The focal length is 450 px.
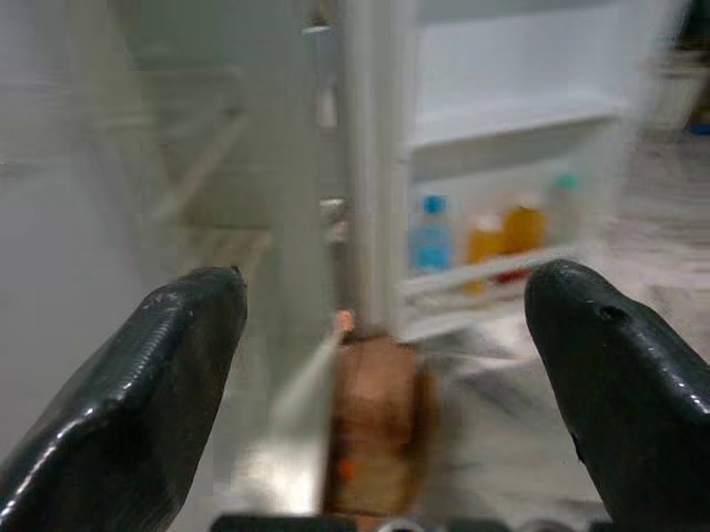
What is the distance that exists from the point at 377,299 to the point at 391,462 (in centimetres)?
33.4

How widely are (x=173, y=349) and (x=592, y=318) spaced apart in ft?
0.220

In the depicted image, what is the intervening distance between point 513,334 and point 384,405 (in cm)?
48.2

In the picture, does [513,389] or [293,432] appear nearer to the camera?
[293,432]

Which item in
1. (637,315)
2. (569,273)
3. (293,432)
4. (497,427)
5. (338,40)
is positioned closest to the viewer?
(637,315)

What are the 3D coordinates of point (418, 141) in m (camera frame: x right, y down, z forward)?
(0.078, -0.162, 0.598)

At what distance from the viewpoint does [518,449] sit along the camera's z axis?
0.896 meters

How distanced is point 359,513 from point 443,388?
31.2 cm

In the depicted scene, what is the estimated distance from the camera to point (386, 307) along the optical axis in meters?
0.770

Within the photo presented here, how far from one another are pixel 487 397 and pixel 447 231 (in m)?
0.458

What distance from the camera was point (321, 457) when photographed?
65.7 centimetres

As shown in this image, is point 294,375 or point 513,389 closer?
point 294,375

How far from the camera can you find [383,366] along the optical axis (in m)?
0.830

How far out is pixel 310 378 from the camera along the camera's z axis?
0.762m

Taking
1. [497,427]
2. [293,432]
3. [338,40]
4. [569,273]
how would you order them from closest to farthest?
[569,273] < [338,40] < [293,432] < [497,427]

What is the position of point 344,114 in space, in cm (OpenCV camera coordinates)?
(-1.9, -19.1, 58.0)

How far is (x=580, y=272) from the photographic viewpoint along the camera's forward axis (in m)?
0.093

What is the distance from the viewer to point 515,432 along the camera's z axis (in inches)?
36.19

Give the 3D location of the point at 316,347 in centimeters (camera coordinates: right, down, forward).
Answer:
(-7.5, 14.6, 81.0)

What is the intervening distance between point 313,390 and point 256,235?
268 mm

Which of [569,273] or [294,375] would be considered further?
[294,375]

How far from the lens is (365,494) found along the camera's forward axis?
33.11 inches

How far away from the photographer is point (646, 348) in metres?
0.067
